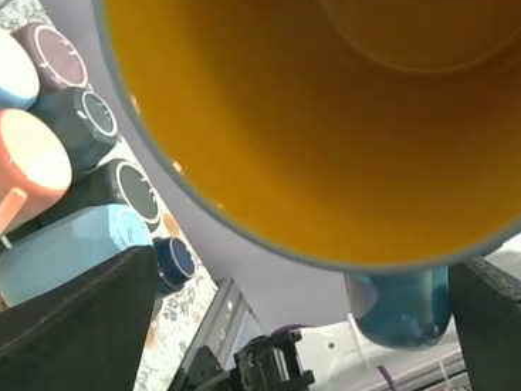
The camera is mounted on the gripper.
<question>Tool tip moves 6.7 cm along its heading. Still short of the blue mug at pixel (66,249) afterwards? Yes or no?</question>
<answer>Yes</answer>
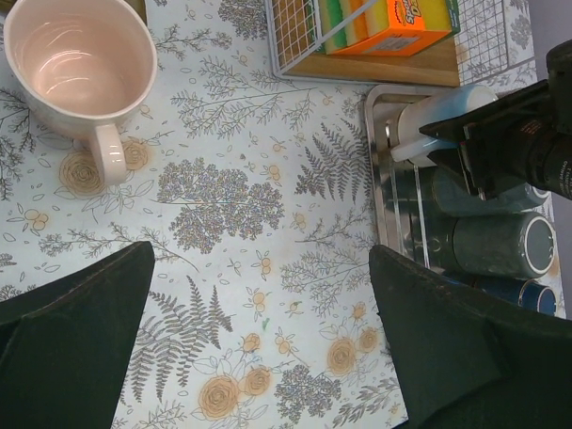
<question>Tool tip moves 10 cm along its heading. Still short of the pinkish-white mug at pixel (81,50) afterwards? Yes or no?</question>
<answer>Yes</answer>
